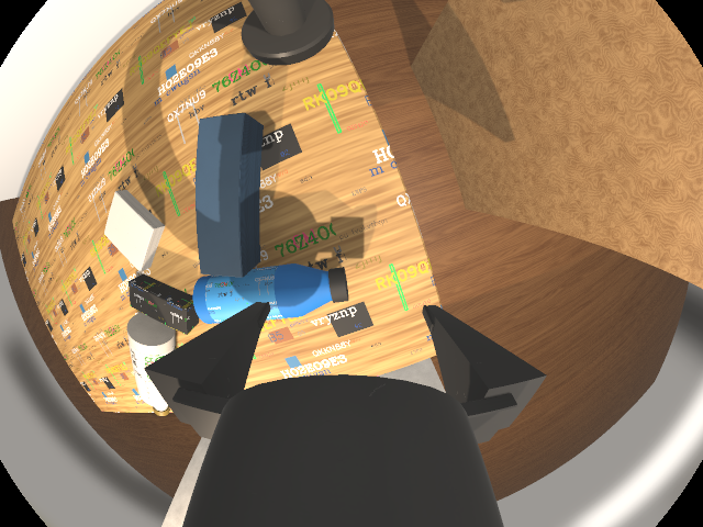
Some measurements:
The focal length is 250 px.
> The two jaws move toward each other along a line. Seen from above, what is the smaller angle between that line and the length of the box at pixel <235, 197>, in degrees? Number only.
88
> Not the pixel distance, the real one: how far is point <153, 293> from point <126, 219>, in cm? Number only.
9.1
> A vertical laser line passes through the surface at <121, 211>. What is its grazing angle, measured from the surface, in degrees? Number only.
90
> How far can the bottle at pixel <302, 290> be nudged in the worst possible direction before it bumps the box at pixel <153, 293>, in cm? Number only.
2.7
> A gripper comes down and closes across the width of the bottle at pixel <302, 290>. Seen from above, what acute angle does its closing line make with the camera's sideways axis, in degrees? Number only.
85
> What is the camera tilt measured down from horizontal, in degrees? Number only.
73
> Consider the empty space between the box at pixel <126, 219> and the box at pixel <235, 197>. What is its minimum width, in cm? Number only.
7.7
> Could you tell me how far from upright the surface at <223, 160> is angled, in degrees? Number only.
90
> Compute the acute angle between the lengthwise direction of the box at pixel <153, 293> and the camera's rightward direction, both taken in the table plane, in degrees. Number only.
18
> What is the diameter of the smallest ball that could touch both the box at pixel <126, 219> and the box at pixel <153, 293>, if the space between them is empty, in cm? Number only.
1.4
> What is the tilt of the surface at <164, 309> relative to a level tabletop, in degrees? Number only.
0
